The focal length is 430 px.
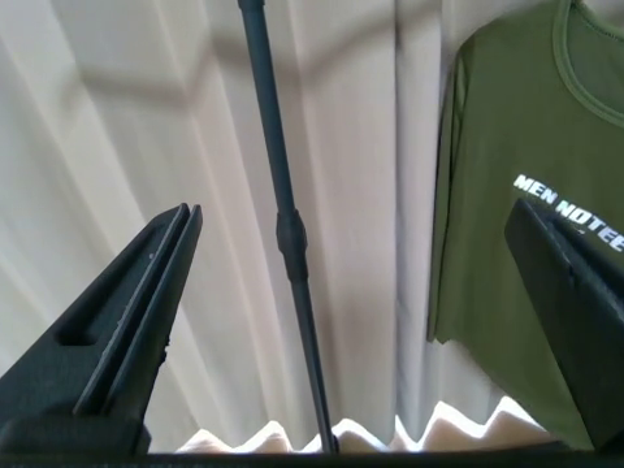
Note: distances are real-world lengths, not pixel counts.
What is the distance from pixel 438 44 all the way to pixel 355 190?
24.6 cm

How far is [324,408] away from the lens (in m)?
0.704

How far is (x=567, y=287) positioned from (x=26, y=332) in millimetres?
946

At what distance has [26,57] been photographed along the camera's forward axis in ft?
1.730

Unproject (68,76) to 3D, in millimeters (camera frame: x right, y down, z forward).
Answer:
(-298, -194, 527)

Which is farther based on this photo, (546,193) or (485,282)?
(485,282)

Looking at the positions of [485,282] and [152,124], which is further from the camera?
[485,282]

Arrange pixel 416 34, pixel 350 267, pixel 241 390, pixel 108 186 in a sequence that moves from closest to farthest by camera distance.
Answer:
pixel 416 34, pixel 108 186, pixel 350 267, pixel 241 390

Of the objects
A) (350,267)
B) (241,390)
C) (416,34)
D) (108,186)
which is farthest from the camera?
(241,390)

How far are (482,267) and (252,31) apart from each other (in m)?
0.530

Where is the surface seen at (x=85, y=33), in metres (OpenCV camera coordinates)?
(-0.266, -0.236, 0.504)

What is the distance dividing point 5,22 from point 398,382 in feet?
3.031

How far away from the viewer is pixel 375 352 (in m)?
0.905

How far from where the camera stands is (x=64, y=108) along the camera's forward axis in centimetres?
56.1

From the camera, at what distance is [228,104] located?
55.0 centimetres

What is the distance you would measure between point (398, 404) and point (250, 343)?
0.401 m

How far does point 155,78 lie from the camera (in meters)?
0.562

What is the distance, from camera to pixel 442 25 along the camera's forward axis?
50.5 centimetres

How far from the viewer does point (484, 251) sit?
0.683m

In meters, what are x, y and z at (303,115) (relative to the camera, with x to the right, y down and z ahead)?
(-0.012, -0.175, 0.631)

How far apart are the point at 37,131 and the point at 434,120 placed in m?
0.545

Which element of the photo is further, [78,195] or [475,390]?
[475,390]

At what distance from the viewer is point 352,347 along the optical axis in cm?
92.8
